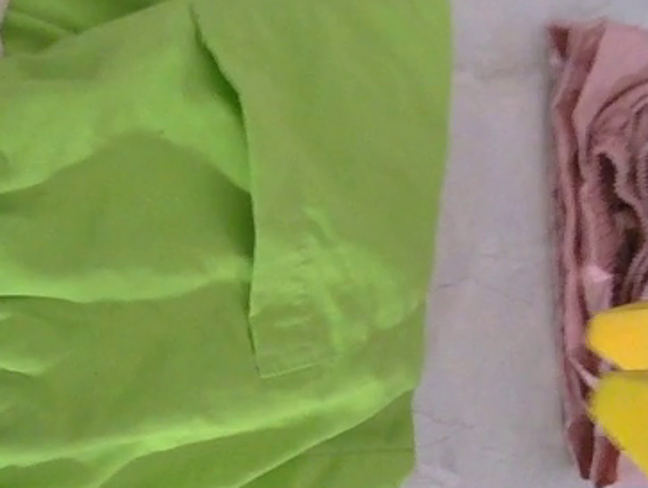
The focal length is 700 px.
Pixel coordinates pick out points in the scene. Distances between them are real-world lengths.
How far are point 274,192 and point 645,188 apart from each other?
309 millimetres

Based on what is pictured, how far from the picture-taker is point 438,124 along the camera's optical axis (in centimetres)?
30.7

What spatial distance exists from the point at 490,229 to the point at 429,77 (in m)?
0.139

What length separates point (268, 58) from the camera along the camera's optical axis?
0.247 metres

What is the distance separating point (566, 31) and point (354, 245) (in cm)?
27.0

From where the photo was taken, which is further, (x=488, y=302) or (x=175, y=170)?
(x=488, y=302)

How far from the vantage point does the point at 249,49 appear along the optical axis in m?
0.242

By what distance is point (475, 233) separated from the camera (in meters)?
0.409

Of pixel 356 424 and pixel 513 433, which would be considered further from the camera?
pixel 513 433

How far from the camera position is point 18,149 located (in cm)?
19.7

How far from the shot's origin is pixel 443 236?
392mm

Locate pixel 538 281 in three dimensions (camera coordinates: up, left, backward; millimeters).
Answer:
(-24, -136, -445)

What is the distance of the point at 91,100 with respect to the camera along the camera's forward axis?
20.9 cm

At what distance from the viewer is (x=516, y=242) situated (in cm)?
43.2

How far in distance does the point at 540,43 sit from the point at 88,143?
332mm

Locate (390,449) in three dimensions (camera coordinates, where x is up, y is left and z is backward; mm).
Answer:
(-96, -31, -329)

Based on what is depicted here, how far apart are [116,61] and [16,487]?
0.133m

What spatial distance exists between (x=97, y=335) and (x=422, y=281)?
0.470ft

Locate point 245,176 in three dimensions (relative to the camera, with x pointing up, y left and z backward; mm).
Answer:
(23, 27, -244)

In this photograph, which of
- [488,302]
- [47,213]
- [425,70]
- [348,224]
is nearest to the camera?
[47,213]

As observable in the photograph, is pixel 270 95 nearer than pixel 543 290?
Yes

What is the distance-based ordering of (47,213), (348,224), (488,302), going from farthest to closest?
(488,302) > (348,224) > (47,213)

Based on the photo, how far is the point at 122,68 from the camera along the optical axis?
0.215 metres
